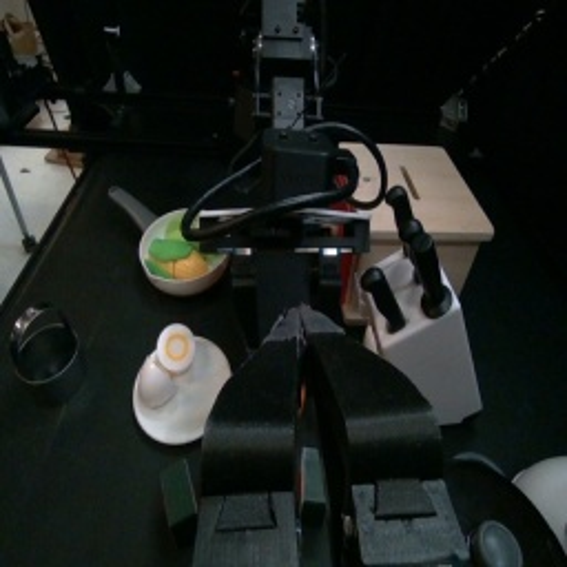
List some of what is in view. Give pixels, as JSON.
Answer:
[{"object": "egg cup", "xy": [173, 382]}, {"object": "knife holder", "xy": [428, 366]}]

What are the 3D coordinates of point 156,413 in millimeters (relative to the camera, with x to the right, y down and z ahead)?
(-147, 112, 396)

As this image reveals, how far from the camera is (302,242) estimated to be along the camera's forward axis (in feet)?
0.793

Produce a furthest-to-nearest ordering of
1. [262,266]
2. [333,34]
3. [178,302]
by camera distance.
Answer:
[333,34] → [178,302] → [262,266]

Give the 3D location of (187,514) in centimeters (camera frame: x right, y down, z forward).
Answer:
(-8.6, 15.3, 30.1)

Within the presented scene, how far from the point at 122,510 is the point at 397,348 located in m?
0.299

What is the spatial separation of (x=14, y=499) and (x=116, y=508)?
98 millimetres

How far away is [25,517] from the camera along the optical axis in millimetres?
327

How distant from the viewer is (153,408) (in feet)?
1.300

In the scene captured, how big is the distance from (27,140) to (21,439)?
55.2 cm

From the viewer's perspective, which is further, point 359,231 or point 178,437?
point 178,437

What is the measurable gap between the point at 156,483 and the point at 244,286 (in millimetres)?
222

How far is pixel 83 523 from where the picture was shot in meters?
0.328

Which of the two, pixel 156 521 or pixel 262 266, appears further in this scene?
pixel 156 521

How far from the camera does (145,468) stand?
36.6cm

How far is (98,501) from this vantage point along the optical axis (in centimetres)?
34.1

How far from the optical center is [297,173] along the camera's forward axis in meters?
0.234

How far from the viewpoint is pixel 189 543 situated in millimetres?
315
